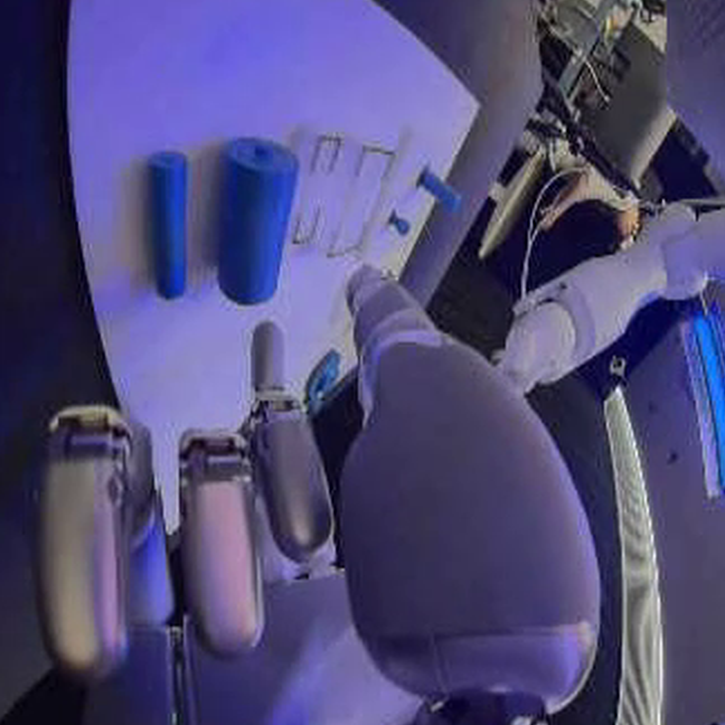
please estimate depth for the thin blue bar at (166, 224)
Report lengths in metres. around 0.094 metres
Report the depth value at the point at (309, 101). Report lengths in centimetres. around 13.6 centimetres
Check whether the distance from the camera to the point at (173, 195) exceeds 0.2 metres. no
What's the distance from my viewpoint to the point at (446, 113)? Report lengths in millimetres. around 255 millimetres
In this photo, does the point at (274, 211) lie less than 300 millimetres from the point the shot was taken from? yes
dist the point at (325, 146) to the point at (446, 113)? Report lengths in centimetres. around 17.9 centimetres
